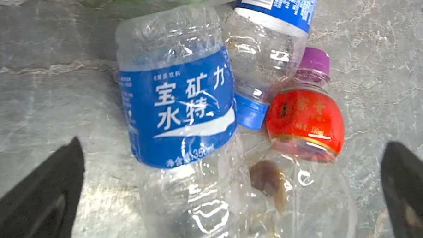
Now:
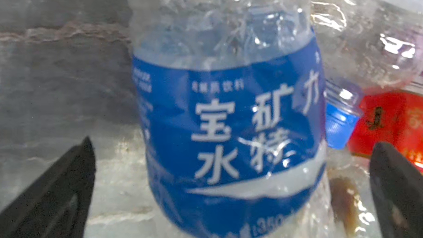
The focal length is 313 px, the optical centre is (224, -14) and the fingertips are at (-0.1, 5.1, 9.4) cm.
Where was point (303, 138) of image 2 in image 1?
[215, 103]
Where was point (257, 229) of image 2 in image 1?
[193, 155]
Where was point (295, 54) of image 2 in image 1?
[207, 57]
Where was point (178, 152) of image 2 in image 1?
[147, 115]
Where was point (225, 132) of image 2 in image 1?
[172, 98]
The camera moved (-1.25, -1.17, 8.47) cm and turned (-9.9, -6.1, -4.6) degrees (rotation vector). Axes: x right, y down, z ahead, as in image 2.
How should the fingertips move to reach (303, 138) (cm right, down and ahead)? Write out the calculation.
Same point in image 1: (215, 103)
Lens distortion: small
Corrected for the turn = (215, 103) rotated by (9.9, 6.1, 4.6) degrees = (241, 45)
Parallax in y = 45 - 138 = -93 px
Pixels from centre = 45 - (-14) = 59 px
Depth = (focal length * move down - pixels from centre * move ahead) / parallax = (313 * (-1.17) - 59 * 8.47) / (-93) = (-366.21 - 499.73) / (-93) = -865.94 / (-93) = 9.3 cm
Right of the camera ~ 2.4 cm
Down from the camera ~ 4.2 cm
Offset = (right, down, depth) - fingertips = (2.4, 4.2, 9.3) - (-0.1, 5.1, 9.4) = (2.5, -0.9, -0.1) cm
Would the fingertips close on that exact spot? maybe
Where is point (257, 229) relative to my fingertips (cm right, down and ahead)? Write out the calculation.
Same point in image 1: (193, 155)
Lens distortion: small
Corrected for the turn = (193, 155) rotated by (9.9, 6.1, 4.6) degrees = (217, 88)
Parallax in y = 88 - 229 = -141 px
Pixels from centre = 88 - (-14) = 102 px
Depth = (focal length * move down - pixels from centre * move ahead) / parallax = (313 * (-1.17) - 102 * 8.47) / (-141) = (-366.21 - 863.94) / (-141) = -1230.15 / (-141) = 8.7 cm
Right of the camera ~ 0.9 cm
Down from the camera ~ 6.3 cm
Offset = (right, down, depth) - fingertips = (0.9, 6.3, 8.7) - (-0.1, 5.1, 9.4) = (1.0, 1.2, -0.7) cm
Would the fingertips close on that exact spot? yes
